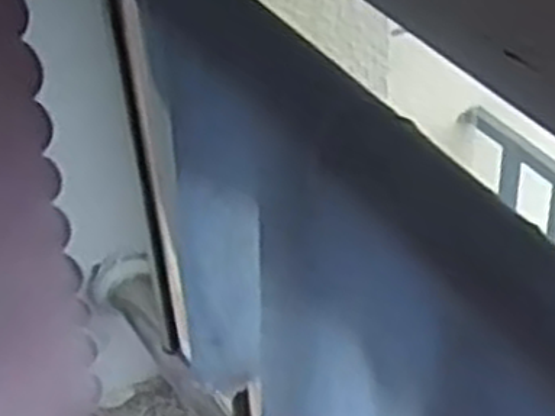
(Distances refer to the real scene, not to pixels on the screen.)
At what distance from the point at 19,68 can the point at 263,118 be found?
220 millimetres

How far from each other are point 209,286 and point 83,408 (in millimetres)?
240

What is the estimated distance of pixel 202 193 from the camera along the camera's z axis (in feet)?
1.954

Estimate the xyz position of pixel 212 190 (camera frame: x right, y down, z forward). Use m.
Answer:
(-0.034, -0.009, 0.585)

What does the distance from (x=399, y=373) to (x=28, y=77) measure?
0.321m

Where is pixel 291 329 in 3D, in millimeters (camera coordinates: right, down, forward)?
(8, 62, 531)

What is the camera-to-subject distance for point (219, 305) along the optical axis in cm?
61.7

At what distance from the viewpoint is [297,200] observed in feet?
1.594

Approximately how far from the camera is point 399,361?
448mm

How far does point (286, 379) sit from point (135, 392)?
1.493 ft

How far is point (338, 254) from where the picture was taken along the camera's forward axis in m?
0.471

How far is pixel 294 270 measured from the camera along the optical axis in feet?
1.686

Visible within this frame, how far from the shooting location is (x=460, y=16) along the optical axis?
431mm

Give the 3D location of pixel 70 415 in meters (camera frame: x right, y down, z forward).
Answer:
(-0.153, 0.156, 0.804)

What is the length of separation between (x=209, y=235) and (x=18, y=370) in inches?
8.98

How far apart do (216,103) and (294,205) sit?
73 millimetres

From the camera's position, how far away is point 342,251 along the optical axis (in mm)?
466

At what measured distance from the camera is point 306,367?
1.755 feet
